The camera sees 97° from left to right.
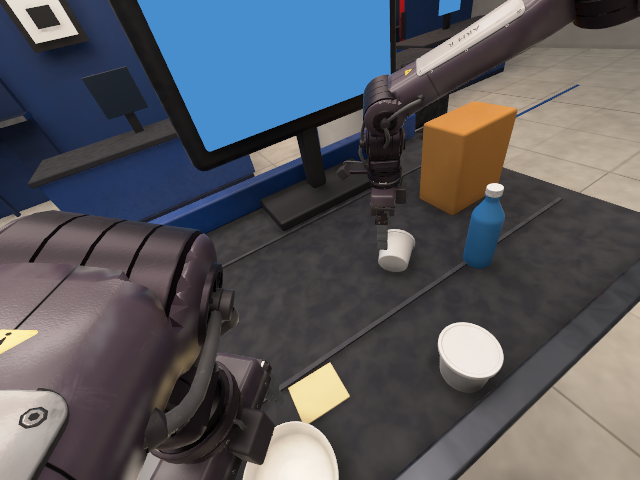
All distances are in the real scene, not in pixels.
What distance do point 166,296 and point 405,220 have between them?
0.87 m

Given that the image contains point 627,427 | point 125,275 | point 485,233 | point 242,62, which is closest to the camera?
point 125,275

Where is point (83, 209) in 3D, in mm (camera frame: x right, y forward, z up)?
(-2075, 2492, 268)

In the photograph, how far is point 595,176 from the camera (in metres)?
2.13

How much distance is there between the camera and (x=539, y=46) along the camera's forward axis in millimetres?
4921

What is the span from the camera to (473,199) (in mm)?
887

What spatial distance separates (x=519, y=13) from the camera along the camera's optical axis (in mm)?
328

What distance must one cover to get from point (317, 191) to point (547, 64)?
5.21 m

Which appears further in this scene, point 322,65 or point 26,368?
point 322,65

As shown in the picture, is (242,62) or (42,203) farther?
(42,203)

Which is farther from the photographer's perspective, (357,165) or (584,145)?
(584,145)

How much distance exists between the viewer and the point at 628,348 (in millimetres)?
1244

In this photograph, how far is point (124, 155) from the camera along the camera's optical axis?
2421 mm

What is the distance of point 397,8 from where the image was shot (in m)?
4.17

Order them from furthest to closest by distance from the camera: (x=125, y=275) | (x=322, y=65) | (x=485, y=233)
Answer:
(x=322, y=65)
(x=485, y=233)
(x=125, y=275)

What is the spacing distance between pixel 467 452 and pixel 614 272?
0.55 m

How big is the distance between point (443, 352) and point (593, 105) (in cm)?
398.6

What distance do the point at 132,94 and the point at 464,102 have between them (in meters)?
3.77

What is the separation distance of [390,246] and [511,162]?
94.49 inches

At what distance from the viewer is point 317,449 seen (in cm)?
48.0

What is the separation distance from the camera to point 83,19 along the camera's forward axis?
3.09 metres

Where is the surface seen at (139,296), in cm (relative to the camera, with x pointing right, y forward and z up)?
(-6.2, 9.7, -1.9)

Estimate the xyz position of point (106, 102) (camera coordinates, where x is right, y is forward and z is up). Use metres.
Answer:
(-1.882, 2.503, 1.212)
